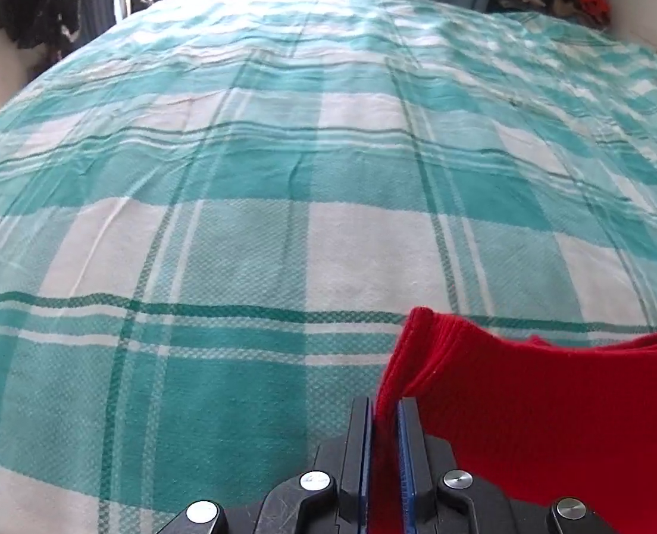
the point at (140, 63) z-depth (inches): 16.1
the point at (440, 146) camera range (inches): 11.4
distance the point at (140, 63) to the point at (133, 294) (inches): 16.2
range to the point at (579, 168) (inches): 13.0
nearer the camera, the point at (133, 294) or the point at (209, 173): point at (133, 294)
measured distance the point at (435, 43) to the point at (491, 65) (inches): 4.1
